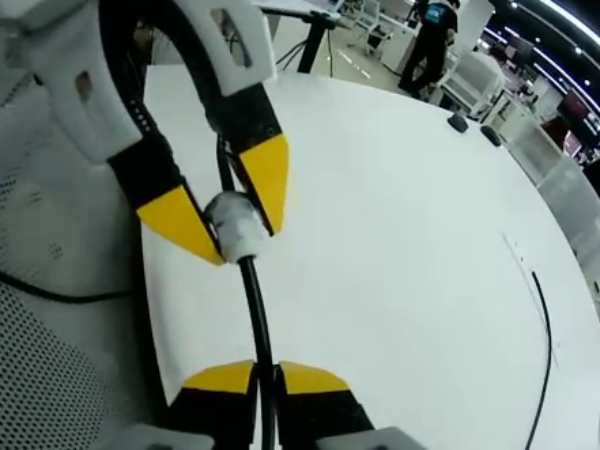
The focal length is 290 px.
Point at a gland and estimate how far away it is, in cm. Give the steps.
Pixel: (233, 225)
Edge pixels: (215, 233), (258, 216)
Apparent size = sqrt((258 - 215)^2 + (233 - 216)^2) = 46 px
Real size: about 2.0 cm
Depth = focal length * real size / apparent size = 290 * 2.0 / 46 = 12.6 cm
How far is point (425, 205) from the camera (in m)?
0.373
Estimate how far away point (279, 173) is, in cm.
11.5
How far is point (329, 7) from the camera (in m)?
0.402
